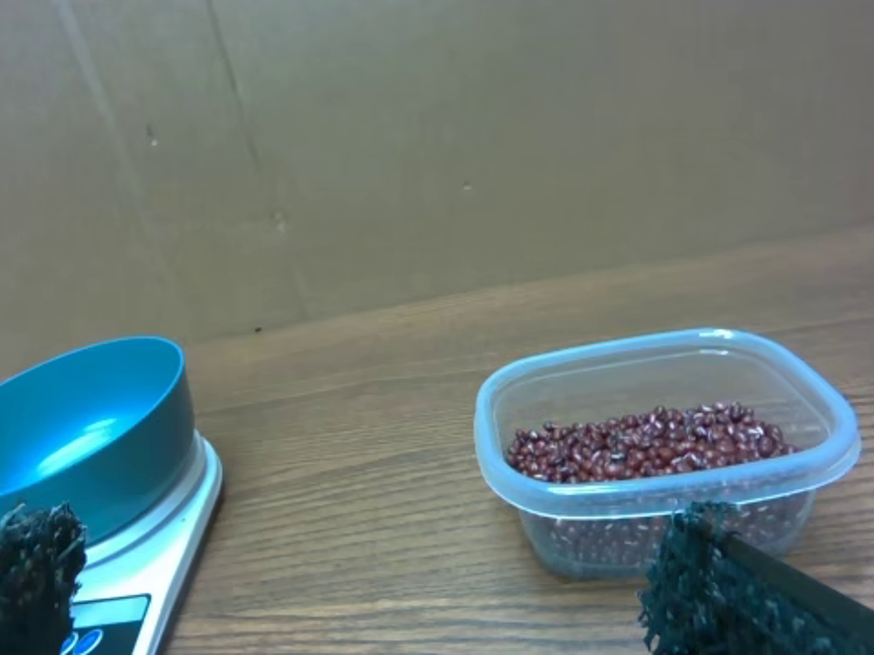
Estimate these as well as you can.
Give the along-axis distance from the fingertip plane to the blue bowl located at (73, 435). Answer in a sentence. I'd say 28.6 cm.
side-to-side offset of the blue bowl from fingertips
Tell me briefly. For the blue bowl: 22.2 cm left.
side-to-side offset of the white scale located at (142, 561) from fingertips
Tell me briefly. 13.4 cm left to line up with the white scale.
What's the camera depth reading for the white scale? Tell me briefly. Somewhere near 33.8 cm.
